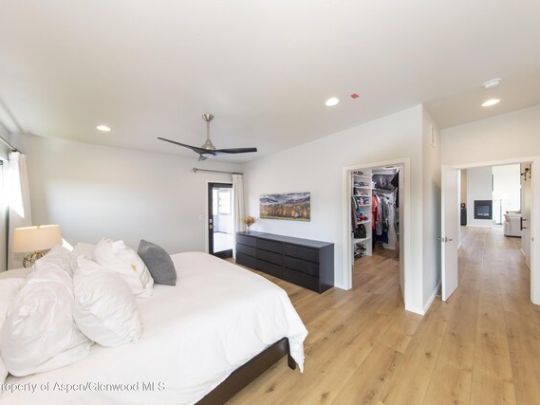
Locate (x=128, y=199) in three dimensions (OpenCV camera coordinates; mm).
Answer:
(-2682, -57, 3846)

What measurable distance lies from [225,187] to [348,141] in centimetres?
308

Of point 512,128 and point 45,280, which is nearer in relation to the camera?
point 45,280

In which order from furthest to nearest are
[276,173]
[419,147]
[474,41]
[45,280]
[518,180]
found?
[518,180]
[276,173]
[419,147]
[474,41]
[45,280]

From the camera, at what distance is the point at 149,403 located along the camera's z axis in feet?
3.43

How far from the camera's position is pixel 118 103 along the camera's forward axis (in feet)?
7.24

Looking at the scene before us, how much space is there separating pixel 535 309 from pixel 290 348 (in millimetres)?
3153

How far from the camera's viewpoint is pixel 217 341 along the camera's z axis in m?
1.33

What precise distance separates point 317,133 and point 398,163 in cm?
125

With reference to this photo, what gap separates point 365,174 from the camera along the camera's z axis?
5363mm

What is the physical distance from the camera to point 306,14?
50.5 inches

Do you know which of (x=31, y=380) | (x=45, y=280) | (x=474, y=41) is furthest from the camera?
(x=474, y=41)

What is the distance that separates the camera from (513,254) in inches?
205

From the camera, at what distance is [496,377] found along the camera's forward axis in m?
1.76

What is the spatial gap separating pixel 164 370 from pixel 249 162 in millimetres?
4635

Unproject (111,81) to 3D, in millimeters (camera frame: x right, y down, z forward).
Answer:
(-1416, -1079, 1805)

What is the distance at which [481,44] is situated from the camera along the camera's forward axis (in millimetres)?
1604

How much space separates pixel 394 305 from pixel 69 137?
533 centimetres

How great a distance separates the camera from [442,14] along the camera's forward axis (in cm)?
133

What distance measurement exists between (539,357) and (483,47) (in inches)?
102

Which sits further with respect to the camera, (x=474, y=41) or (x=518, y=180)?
(x=518, y=180)

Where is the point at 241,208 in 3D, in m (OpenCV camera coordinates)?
(-0.76, 0.14, 5.35)

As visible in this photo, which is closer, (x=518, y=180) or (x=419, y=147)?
(x=419, y=147)
